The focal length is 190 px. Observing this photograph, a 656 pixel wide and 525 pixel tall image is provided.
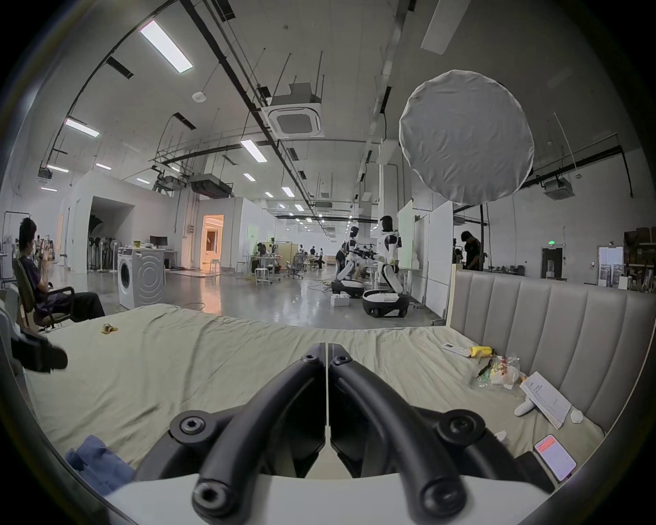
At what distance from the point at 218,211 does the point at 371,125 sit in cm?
613.7

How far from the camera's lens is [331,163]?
272.22 inches

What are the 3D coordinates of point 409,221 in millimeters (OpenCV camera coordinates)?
(1700, -852, 3765)

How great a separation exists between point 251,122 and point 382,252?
15.232 feet

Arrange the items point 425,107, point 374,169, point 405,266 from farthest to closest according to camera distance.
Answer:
point 374,169, point 405,266, point 425,107

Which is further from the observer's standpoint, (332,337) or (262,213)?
(262,213)

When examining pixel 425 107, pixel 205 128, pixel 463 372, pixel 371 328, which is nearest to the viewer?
pixel 463 372

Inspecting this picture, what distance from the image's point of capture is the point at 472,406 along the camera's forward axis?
1.090 ft

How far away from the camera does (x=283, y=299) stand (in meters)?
3.819

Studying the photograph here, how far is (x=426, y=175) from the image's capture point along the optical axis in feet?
3.477

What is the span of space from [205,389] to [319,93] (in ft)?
18.557

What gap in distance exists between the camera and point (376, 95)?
11.554ft

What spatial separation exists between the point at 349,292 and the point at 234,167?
269.18 inches

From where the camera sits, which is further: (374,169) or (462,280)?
(374,169)

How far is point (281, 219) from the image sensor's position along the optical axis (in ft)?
24.407

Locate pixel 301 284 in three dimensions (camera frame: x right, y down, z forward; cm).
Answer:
(-76.8, 63.0, 557.6)

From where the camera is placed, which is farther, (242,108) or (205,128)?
(205,128)

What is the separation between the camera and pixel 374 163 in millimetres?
6414

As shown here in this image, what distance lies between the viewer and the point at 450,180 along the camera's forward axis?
974 millimetres

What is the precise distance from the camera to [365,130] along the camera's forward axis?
5.061 m

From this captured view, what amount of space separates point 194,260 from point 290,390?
27.072ft

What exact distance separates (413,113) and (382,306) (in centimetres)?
240.8

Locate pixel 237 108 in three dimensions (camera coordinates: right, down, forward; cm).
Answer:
(-247.0, -420.3, 379.7)
